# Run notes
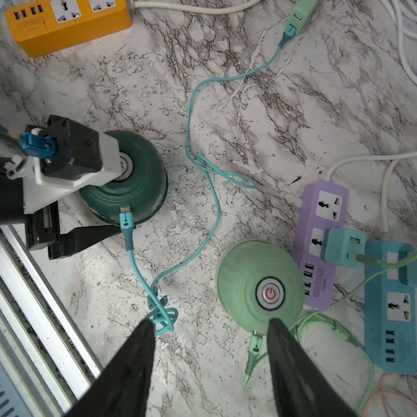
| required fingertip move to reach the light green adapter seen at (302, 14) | right 13.4 centimetres; up 16.8 centimetres; forward 37.6 centimetres |
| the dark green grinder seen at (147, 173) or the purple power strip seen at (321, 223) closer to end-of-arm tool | the dark green grinder |
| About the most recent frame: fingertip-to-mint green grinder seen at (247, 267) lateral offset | right 3.2 centimetres |
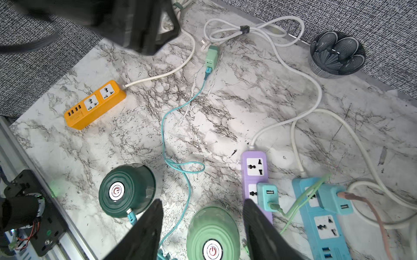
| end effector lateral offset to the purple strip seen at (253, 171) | right 10.6 centimetres |
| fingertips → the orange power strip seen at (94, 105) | 43.2 centimetres |
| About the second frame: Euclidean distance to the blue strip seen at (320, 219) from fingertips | 30.6 centimetres |
